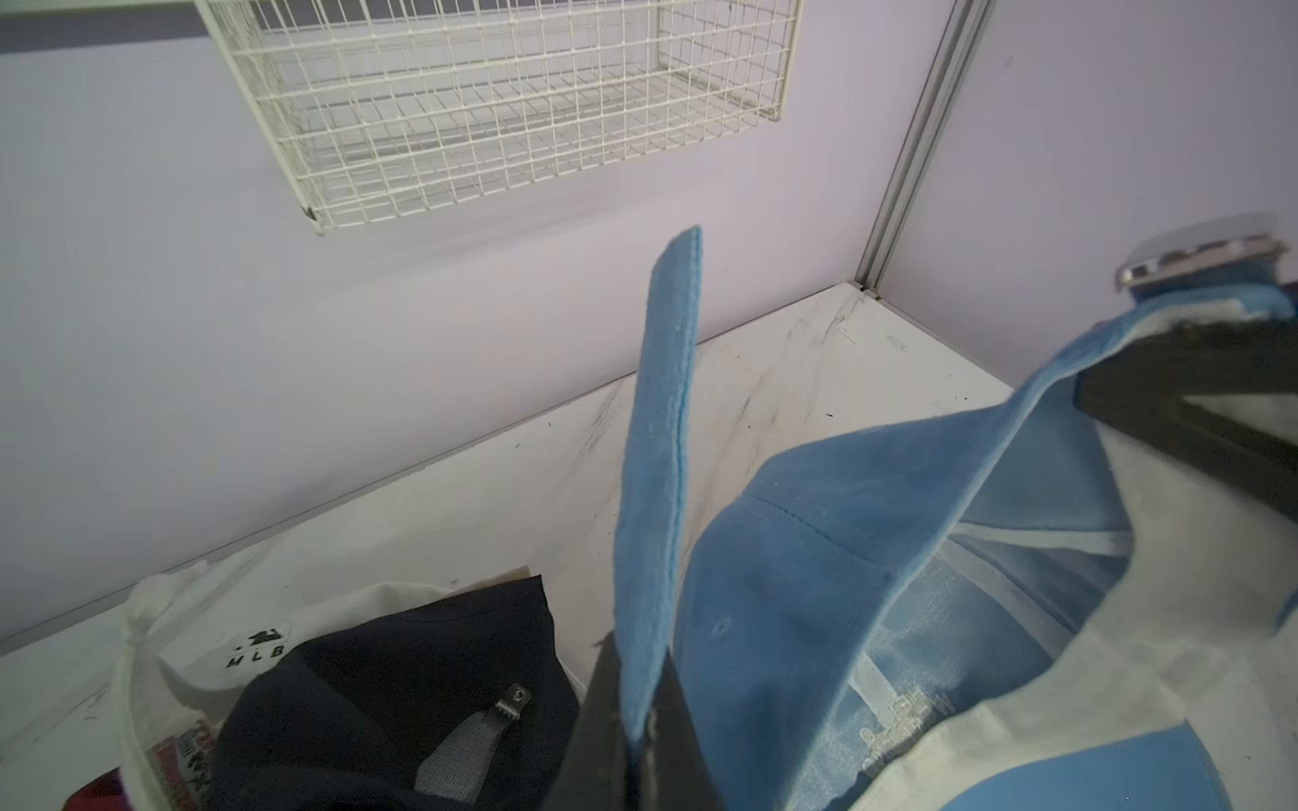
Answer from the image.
Question: Give me the width of the blue strap at pixel (651,516), please.
Answer: 1.2 cm

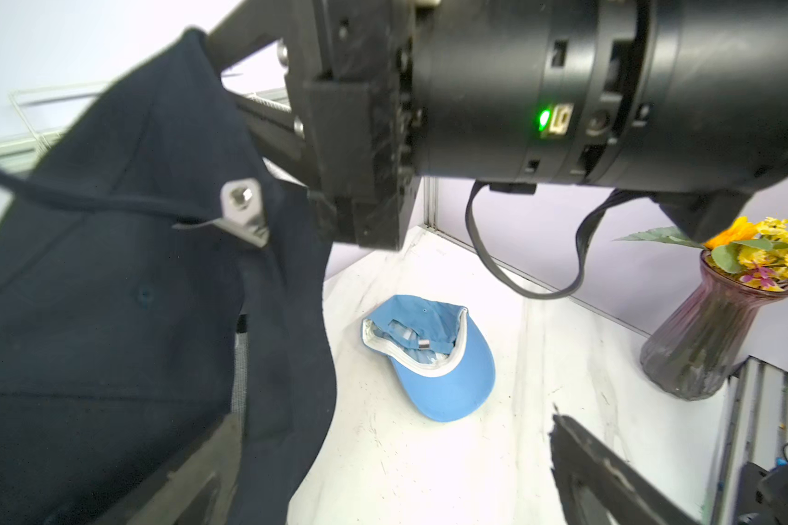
Question: Give me the width of the blue cap, please.
Options: 31.8 cm | 15.7 cm
Answer: 15.7 cm

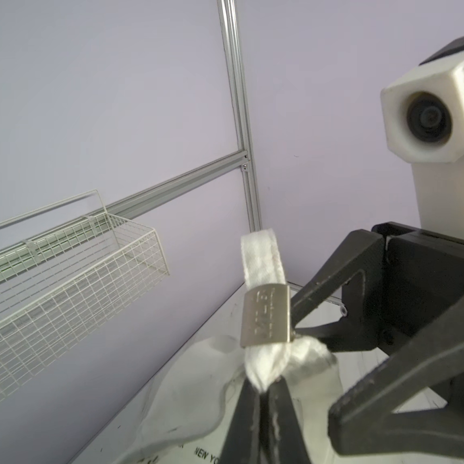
Question: Give me the width of the dull grey metal buckle, please.
Answer: 1.7 cm

